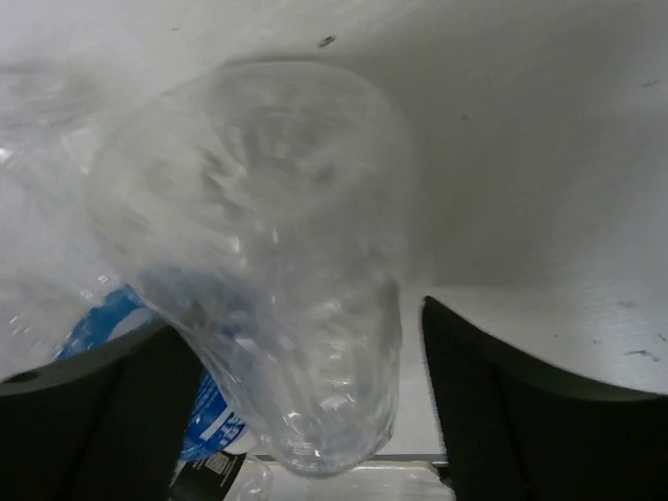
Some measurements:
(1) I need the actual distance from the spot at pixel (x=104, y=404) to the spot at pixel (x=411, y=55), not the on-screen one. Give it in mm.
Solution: It's about 99 mm.
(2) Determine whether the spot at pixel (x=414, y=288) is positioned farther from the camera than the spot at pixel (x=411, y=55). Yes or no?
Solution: yes
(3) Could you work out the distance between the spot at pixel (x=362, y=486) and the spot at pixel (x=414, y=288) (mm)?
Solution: I'd say 376 mm.
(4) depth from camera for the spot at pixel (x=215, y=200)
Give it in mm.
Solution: Its depth is about 116 mm.
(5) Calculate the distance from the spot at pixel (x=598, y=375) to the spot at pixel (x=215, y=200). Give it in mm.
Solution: approx 192 mm
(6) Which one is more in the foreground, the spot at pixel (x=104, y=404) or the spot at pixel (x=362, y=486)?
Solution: The spot at pixel (x=104, y=404), it seems.
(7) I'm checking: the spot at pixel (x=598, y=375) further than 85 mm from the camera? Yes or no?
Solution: yes
